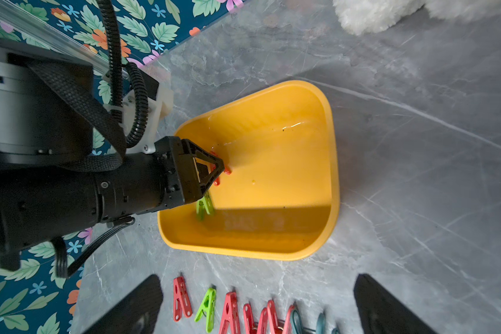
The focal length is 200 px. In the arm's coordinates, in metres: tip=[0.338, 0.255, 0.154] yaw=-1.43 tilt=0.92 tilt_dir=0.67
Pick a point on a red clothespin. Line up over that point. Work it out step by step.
Red clothespin: at (229, 318)
Going straight down, the gripper lands at: (329, 259)
Gap right in the picture ≈ -0.125 m
Gap up in the picture ≈ -0.071 m
Picture right, in the arm's axes = (cos(yaw), sin(yaw)) = (cos(-1.43), sin(-1.43)) = (0.140, -0.990)
Picture up, in the arm's axes = (-sin(yaw), cos(yaw)) = (0.990, 0.140)
Move = gap right × picture right + gap up × picture up = -0.125 × (0.140, -0.990) + (-0.071) × (0.990, 0.140) = (-0.088, 0.114) m
Goal = tip + move = (0.338, 0.255) + (-0.088, 0.114) = (0.250, 0.369) m
Length of the move = √((-0.088)² + 0.114²) = 0.144 m
Lined up already (within 0.02 m)? 0.144 ≥ 0.02, so no
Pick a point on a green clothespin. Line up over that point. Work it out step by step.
Green clothespin: at (208, 304)
Going straight down, the gripper lands at: (329, 259)
Gap right in the picture ≈ -0.174 m
Gap up in the picture ≈ -0.065 m
Picture right, in the arm's axes = (cos(yaw), sin(yaw)) = (cos(-1.43), sin(-1.43)) = (0.140, -0.990)
Picture up, in the arm's axes = (-sin(yaw), cos(yaw)) = (0.990, 0.140)
Move = gap right × picture right + gap up × picture up = -0.174 × (0.140, -0.990) + (-0.065) × (0.990, 0.140) = (-0.089, 0.163) m
Goal = tip + move = (0.338, 0.255) + (-0.089, 0.163) = (0.249, 0.418) m
Length of the move = √((-0.089)² + 0.163²) = 0.186 m
Lined up already (within 0.02 m)? 0.186 ≥ 0.02, so no
